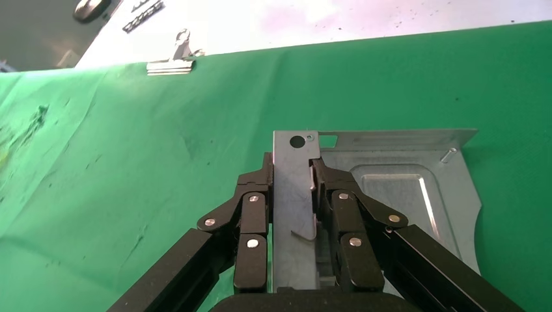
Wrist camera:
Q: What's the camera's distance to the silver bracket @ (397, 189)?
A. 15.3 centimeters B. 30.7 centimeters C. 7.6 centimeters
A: A. 15.3 centimeters
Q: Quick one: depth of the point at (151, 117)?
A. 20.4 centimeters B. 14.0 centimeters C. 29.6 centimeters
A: C. 29.6 centimeters
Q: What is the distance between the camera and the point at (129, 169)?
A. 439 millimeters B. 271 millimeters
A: B. 271 millimeters
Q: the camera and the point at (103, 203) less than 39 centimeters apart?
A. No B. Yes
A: B. Yes
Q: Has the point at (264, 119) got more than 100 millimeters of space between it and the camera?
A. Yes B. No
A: A. Yes
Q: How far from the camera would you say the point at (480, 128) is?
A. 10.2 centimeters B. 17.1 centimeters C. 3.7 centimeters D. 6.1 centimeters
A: B. 17.1 centimeters
